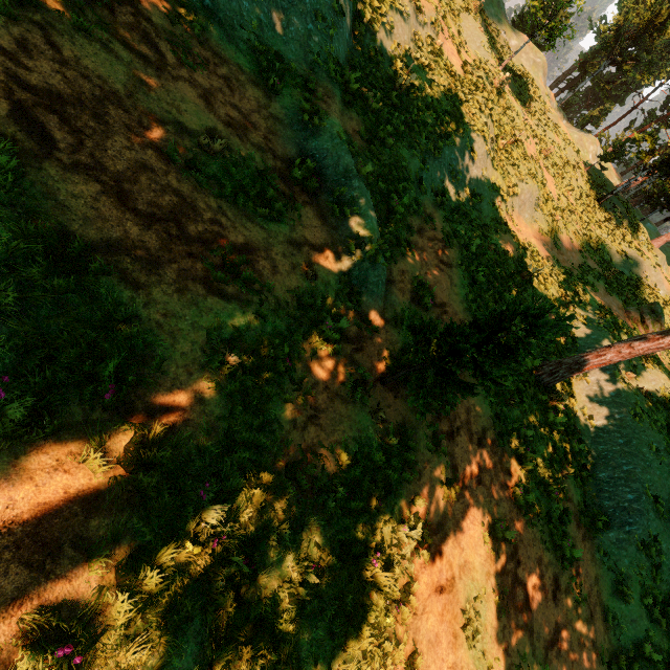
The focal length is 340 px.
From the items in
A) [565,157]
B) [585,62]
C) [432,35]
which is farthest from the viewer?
[585,62]

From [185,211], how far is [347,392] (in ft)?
13.9

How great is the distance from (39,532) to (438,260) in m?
11.2

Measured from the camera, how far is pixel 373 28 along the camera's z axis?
1114 cm

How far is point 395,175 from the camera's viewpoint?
410 inches

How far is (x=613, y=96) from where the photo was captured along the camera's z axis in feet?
199

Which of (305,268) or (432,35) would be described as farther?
(432,35)

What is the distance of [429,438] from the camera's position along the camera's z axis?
7.68 m

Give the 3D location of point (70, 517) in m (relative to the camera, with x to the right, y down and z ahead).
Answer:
(-2.46, 1.70, 3.12)

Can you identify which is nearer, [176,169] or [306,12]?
[176,169]

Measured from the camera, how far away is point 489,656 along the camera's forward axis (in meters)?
6.57

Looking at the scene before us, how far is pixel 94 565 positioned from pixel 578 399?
15.3m

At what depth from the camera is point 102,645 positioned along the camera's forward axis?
293 centimetres

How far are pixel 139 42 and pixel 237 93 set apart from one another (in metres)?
1.94

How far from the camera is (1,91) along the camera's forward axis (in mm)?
3895

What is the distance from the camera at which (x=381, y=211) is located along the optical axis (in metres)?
9.37

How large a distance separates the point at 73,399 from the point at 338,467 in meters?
4.01

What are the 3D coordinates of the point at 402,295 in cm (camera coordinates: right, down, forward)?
(185, -108, 920)

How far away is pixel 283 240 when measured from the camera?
261 inches

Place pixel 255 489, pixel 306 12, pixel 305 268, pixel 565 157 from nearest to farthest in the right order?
pixel 255 489 → pixel 305 268 → pixel 306 12 → pixel 565 157

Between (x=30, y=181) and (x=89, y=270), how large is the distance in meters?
1.19

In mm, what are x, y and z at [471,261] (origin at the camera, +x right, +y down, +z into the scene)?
(5085, -2747, 12469)
